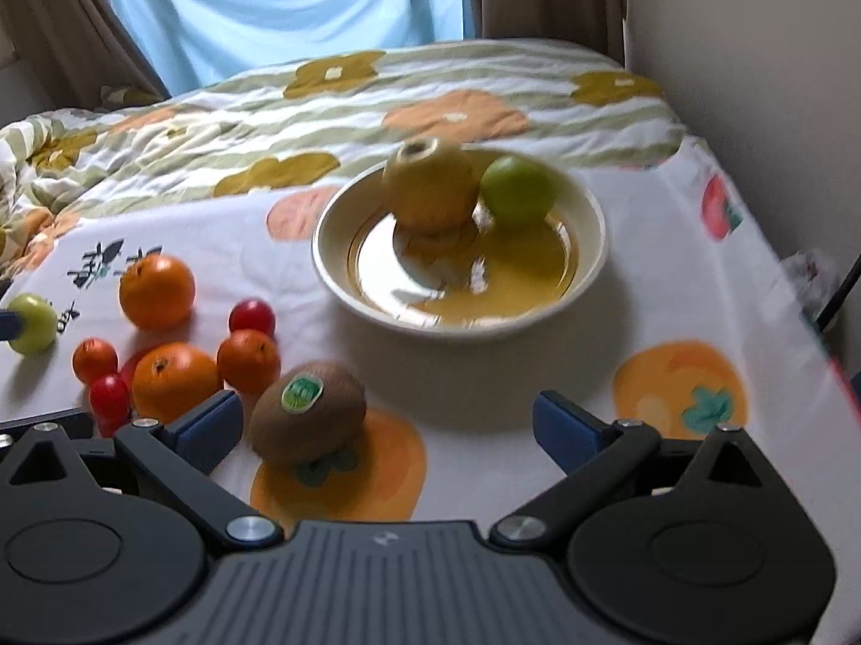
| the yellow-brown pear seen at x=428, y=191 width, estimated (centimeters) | 7 |
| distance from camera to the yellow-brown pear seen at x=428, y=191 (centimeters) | 31 |
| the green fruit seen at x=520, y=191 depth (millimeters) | 302 |
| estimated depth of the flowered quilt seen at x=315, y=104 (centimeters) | 106 |
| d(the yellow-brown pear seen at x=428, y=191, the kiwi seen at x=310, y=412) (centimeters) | 17 |
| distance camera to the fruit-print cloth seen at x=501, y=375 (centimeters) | 25 |
